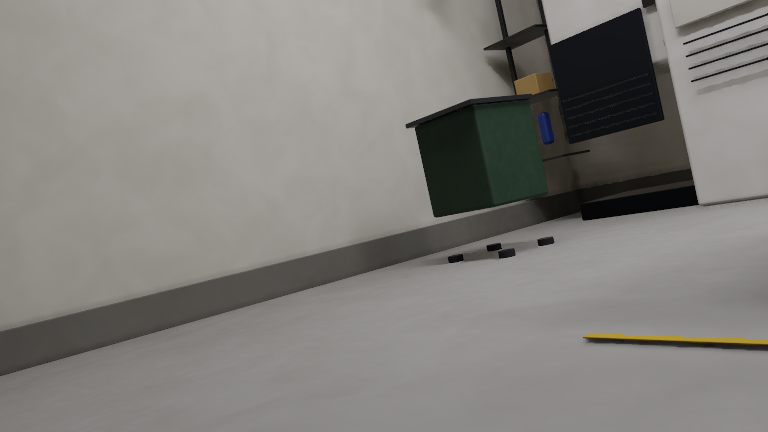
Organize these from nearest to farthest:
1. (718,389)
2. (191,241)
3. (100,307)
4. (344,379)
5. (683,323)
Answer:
(718,389), (683,323), (344,379), (100,307), (191,241)

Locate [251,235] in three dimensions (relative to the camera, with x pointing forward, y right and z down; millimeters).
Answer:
(4207, -885, 130)

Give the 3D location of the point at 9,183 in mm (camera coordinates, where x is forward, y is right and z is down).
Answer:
(3418, -2033, -176)

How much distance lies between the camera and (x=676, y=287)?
188.2cm

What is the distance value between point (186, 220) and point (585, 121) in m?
3.027

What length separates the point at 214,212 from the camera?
4076 millimetres

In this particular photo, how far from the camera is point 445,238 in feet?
16.777

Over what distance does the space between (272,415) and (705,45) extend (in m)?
3.645

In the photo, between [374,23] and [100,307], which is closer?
[100,307]

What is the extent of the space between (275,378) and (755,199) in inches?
130.89

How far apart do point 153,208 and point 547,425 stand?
10.806 feet

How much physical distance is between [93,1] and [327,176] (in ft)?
6.107

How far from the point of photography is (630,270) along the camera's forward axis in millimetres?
2337

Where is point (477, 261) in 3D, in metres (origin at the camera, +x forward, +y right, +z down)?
(3.759, 0.558, 0.272)

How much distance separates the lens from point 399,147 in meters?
5.045

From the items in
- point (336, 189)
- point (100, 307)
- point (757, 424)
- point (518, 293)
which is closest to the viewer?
point (757, 424)

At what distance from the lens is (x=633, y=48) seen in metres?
4.441

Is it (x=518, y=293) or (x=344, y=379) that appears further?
(x=518, y=293)

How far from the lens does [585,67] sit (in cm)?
476.6

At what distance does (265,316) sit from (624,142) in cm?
397.3

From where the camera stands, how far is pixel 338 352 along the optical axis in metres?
2.000

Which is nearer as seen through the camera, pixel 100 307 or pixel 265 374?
pixel 265 374

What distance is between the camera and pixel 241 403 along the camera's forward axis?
162.5 centimetres
